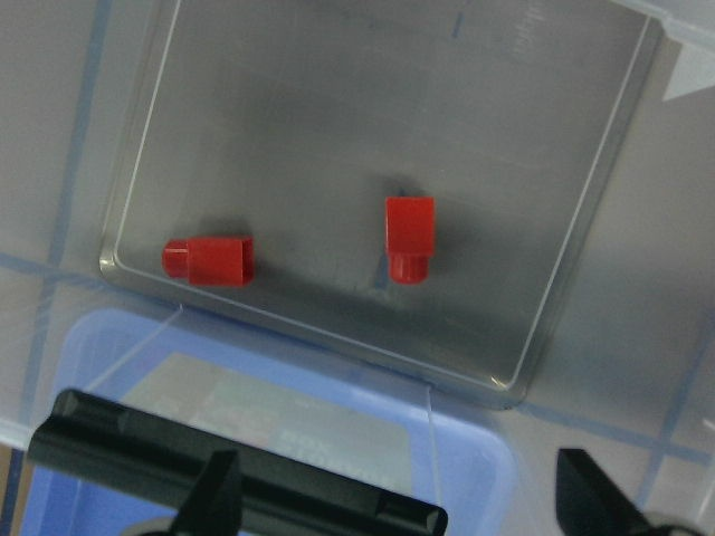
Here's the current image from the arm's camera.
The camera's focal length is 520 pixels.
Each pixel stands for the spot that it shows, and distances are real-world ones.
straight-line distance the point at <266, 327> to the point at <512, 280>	181 mm
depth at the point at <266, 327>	379 mm
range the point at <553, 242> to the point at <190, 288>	263 mm
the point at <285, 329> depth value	379 mm
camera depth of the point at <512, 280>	371 mm
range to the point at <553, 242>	367 mm
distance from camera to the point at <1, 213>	369 mm
